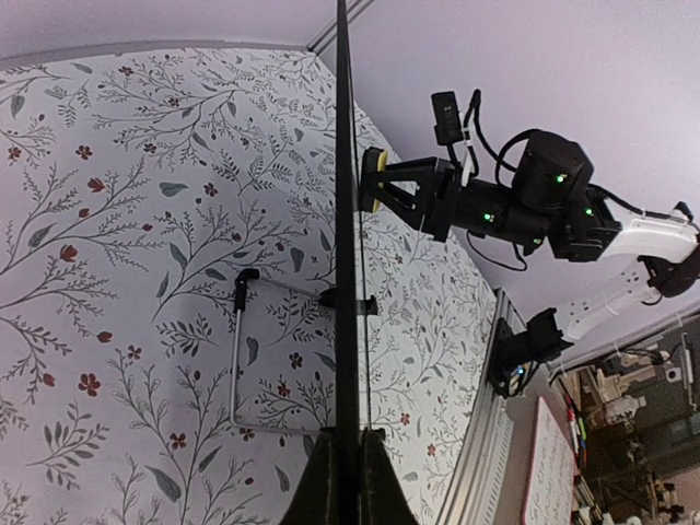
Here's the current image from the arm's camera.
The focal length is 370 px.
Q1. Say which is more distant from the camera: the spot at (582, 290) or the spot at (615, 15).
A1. the spot at (582, 290)

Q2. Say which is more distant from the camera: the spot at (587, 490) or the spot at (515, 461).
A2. the spot at (587, 490)

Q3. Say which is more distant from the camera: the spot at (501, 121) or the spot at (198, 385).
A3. the spot at (501, 121)

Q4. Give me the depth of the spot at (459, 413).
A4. 506 millimeters

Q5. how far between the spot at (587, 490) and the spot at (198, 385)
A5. 1040 millimeters

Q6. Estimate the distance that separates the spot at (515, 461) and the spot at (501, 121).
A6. 663 millimeters

